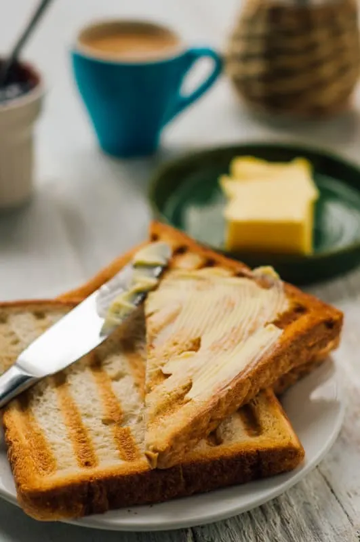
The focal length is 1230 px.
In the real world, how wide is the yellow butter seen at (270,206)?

about 4.7cm

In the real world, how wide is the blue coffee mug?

about 7.6cm

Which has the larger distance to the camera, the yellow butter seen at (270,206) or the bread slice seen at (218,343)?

the yellow butter

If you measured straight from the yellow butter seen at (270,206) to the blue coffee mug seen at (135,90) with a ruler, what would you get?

about 11.3cm

